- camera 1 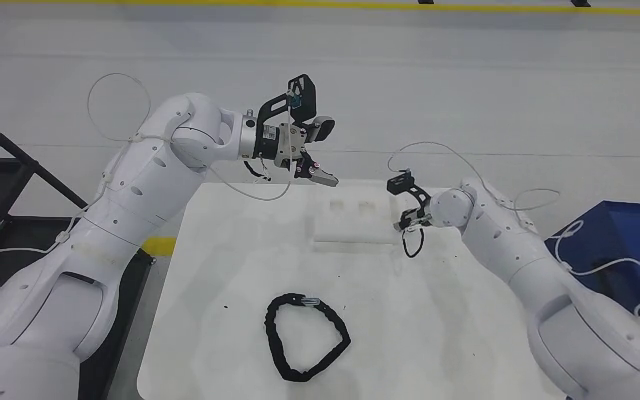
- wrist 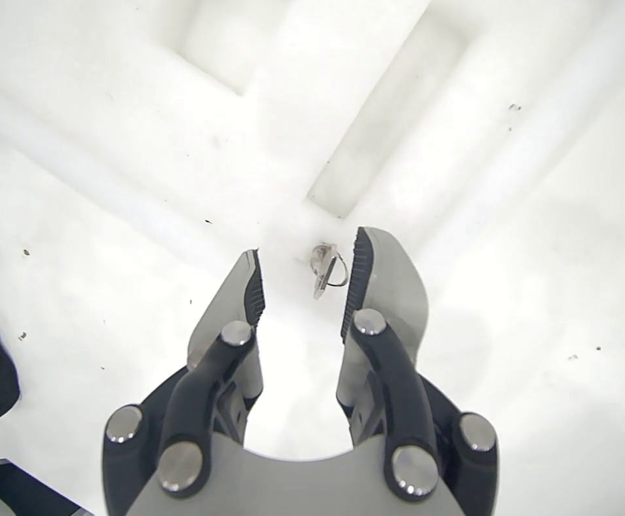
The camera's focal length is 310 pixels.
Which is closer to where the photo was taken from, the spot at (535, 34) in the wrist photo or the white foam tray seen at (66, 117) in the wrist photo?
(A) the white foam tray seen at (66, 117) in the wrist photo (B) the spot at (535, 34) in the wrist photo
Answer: (B) the spot at (535, 34) in the wrist photo
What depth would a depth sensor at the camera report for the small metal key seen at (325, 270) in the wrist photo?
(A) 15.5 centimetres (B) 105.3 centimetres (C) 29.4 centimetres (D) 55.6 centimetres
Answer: (A) 15.5 centimetres
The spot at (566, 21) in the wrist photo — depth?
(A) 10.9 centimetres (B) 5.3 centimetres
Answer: (A) 10.9 centimetres
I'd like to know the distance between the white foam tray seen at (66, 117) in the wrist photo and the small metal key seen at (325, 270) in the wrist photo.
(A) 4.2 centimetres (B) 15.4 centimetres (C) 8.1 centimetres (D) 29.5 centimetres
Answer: (B) 15.4 centimetres
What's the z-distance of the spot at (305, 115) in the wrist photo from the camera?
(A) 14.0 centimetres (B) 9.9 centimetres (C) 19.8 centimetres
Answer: (A) 14.0 centimetres
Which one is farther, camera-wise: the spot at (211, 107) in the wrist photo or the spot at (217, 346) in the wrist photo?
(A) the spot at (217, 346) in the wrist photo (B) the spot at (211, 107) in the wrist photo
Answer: (B) the spot at (211, 107) in the wrist photo
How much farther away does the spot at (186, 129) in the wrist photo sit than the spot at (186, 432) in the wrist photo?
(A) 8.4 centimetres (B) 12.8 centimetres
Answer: (A) 8.4 centimetres
